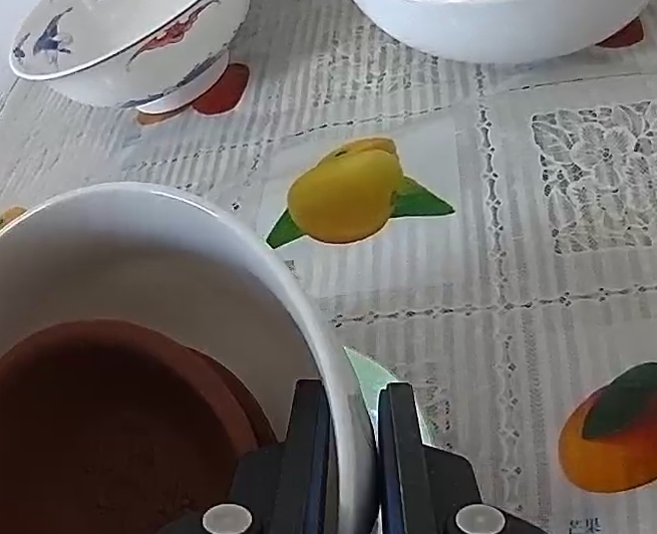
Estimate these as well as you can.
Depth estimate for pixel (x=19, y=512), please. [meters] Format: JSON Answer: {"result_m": 0.114}
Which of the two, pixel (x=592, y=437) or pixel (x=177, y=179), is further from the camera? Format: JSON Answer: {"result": "pixel (x=177, y=179)"}
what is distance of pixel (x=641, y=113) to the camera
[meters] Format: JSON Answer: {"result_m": 0.262}
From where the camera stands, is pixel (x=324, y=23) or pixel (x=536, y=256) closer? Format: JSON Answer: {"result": "pixel (x=536, y=256)"}
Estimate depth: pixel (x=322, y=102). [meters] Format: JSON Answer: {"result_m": 0.348}
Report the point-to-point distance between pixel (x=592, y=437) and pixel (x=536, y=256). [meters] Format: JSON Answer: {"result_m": 0.081}
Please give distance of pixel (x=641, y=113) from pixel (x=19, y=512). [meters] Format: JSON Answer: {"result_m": 0.290}
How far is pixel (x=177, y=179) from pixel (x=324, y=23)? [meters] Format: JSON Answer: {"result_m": 0.150}
